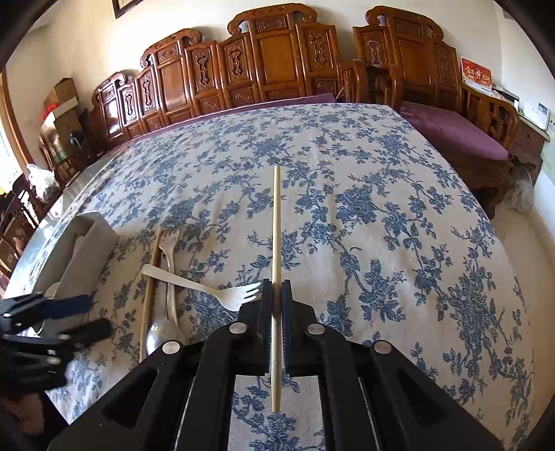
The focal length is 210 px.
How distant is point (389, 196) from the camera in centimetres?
23.2

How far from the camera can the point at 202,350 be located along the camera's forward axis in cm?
6.7

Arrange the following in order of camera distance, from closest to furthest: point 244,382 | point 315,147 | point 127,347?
point 244,382, point 127,347, point 315,147

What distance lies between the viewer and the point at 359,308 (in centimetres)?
15.4

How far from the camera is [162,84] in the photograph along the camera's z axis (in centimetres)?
104.6

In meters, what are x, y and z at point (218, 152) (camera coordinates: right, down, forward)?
(-0.114, -0.161, 0.390)

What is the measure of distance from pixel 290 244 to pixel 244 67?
49.36 inches

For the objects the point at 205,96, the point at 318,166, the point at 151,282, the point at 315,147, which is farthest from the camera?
the point at 205,96

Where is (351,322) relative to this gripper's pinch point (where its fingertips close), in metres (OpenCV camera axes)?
(0.057, 0.032, 0.018)

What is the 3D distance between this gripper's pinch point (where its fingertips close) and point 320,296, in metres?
0.054

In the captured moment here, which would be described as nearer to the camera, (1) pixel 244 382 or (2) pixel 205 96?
(1) pixel 244 382

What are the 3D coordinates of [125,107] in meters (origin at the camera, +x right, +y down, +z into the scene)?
(-1.203, -1.010, 1.153)

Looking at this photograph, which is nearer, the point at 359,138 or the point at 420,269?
the point at 420,269

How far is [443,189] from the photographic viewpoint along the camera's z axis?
0.225 metres

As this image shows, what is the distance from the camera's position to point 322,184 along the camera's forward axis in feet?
0.866

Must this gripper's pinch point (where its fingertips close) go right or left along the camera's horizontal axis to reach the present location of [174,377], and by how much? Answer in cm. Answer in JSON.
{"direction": "left", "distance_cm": 3.5}

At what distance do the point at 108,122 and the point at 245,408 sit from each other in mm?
2131

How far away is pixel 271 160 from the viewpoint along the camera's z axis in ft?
1.058

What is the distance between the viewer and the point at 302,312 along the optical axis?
0.093m

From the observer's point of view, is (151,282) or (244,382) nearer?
(244,382)

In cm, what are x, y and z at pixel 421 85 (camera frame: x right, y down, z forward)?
(85.1, -86.8, 79.5)

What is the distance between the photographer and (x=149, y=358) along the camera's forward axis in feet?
0.187

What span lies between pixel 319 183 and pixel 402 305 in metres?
0.179

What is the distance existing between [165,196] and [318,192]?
243 mm

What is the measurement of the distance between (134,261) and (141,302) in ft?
0.227

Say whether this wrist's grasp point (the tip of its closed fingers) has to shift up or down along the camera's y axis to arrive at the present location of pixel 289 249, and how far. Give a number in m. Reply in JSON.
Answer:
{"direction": "up", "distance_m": 0.022}

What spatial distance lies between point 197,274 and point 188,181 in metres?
0.197
